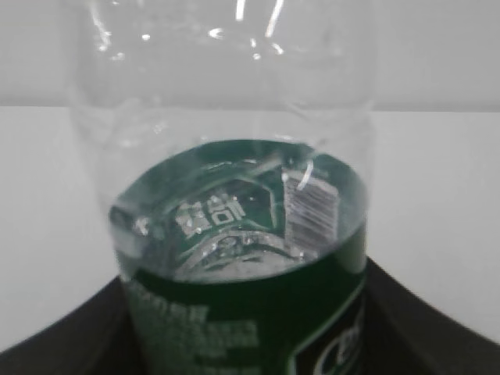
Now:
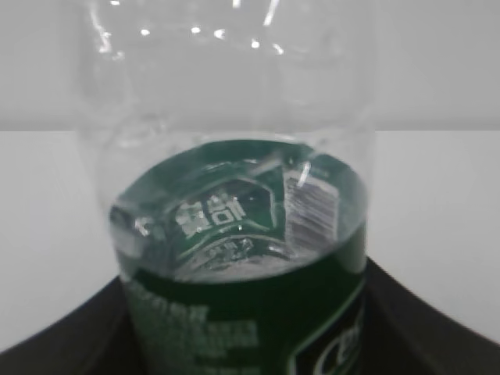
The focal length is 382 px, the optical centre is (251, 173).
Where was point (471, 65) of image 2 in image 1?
[451, 61]
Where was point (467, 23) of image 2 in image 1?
[448, 24]
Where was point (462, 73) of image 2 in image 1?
[443, 68]
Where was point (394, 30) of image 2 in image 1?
[385, 30]
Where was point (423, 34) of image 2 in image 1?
[410, 34]
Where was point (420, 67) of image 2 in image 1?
[407, 62]
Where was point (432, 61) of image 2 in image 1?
[417, 57]
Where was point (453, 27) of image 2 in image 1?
[436, 28]
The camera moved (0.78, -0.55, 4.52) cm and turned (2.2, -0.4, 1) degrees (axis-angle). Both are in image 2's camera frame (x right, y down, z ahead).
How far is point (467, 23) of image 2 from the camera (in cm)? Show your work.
In image 1: (448, 24)
Lens distortion: small
With the camera's turn undone = (448, 24) rotated by (-2.2, 0.4, -1) degrees = (446, 37)
Shift in x = 446 − 467 = -21 px
Pixels from centre = 446 − 251 = 195 px
Depth = (focal length × move right − pixels from centre × move ahead) ÷ shift = (382 × 0.78 − 195 × 4.52) ÷ (-21) = (297.96 − 881.4) ÷ (-21) = -583.44 ÷ (-21) = 27.8 cm
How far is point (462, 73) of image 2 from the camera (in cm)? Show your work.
In image 1: (443, 68)
Lens distortion: small
With the camera's turn undone = (443, 68) rotated by (-2.2, 0.4, -1) degrees = (443, 80)
Shift in x = 443 − 462 = -19 px
Pixels from centre = 443 − 251 = 192 px
Depth = (focal length × move right − pixels from centre × move ahead) ÷ shift = (382 × 0.78 − 192 × 4.52) ÷ (-19) = (297.96 − 867.84) ÷ (-19) = -569.88 ÷ (-19) = 30.0 cm
